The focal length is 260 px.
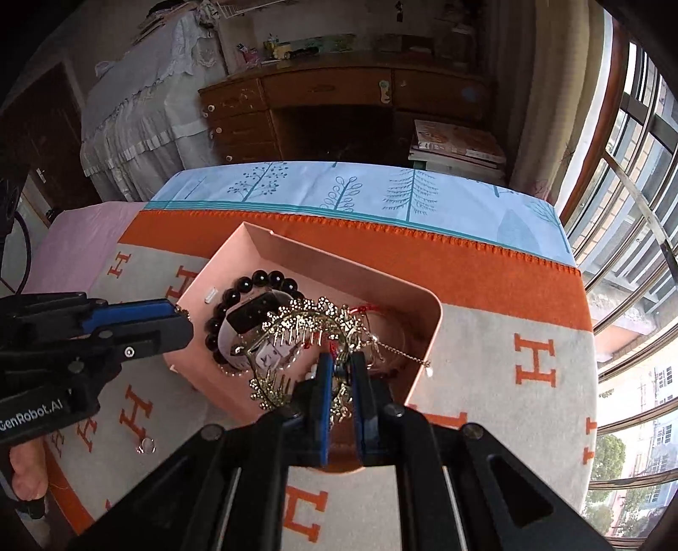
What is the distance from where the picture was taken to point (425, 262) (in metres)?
0.225

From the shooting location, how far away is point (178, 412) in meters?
0.171

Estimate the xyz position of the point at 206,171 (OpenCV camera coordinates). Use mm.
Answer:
(-238, -215, 379)

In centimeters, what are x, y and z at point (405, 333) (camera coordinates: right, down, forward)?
(4.8, 3.0, 18.3)

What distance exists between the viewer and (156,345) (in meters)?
0.096

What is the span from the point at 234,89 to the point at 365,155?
0.668 metres

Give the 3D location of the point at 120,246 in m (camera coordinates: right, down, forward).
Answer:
(-0.355, -0.075, 0.303)

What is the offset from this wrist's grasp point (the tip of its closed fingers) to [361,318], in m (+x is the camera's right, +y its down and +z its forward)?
(0.015, -0.016, 0.069)

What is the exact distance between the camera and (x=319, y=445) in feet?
0.222

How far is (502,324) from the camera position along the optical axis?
0.185 meters

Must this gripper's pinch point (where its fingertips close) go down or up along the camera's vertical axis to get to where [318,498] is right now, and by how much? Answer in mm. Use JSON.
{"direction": "down", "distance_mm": 103}

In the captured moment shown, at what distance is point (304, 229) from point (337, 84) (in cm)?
77.0

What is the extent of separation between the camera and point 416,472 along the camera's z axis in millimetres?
51

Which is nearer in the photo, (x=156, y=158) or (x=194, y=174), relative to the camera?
(x=194, y=174)

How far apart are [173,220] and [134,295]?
4.92 inches

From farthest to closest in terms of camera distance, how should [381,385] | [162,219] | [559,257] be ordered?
[162,219]
[559,257]
[381,385]

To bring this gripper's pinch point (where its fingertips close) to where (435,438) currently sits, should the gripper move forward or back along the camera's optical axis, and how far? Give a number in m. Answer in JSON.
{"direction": "back", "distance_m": 0.065}

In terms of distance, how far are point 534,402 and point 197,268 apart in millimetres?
344

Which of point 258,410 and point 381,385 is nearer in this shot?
point 381,385

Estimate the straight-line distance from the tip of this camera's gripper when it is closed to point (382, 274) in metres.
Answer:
0.067

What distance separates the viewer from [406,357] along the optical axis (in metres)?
0.170

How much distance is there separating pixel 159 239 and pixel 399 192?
32.4 cm

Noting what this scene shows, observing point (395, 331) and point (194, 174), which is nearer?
point (395, 331)

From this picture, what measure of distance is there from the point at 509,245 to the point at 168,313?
0.304 meters

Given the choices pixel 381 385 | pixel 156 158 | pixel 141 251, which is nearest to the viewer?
pixel 381 385

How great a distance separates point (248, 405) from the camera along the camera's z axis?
0.171 m

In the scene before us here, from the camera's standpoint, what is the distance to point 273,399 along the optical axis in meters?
0.128
